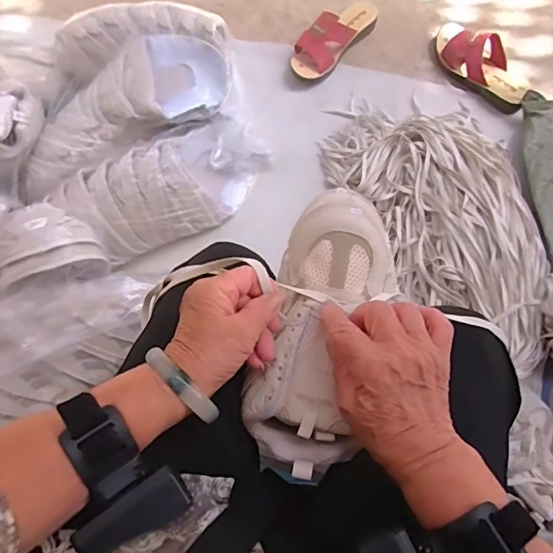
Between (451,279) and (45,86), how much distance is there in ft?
2.566

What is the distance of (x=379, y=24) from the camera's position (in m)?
1.051

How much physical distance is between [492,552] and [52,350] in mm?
599

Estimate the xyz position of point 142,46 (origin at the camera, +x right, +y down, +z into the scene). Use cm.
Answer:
(-23.8, -40.9, 84.6)

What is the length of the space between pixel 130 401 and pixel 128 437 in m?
0.022

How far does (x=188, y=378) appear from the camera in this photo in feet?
1.040

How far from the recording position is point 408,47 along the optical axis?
40.46 inches

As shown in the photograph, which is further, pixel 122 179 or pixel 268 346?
pixel 122 179

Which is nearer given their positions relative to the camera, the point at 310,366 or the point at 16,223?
the point at 310,366

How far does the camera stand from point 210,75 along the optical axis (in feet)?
2.740

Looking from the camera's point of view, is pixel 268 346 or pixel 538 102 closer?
pixel 268 346

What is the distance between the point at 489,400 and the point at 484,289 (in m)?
0.397

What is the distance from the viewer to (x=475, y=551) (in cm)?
26.7

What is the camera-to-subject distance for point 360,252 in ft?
1.303

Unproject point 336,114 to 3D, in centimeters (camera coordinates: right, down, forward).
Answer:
(12.1, -33.1, 97.3)

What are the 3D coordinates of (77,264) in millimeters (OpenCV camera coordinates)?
(-294, -18, 702)

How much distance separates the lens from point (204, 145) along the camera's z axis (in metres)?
0.861

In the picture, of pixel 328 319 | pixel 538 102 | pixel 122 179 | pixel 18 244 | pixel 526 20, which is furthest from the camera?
pixel 526 20

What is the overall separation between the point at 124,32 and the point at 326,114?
0.409m

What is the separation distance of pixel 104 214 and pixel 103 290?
142 millimetres

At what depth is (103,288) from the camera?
70.6 centimetres

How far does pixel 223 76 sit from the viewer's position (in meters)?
0.831

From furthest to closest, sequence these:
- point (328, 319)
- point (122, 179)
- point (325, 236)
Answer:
point (122, 179) → point (325, 236) → point (328, 319)
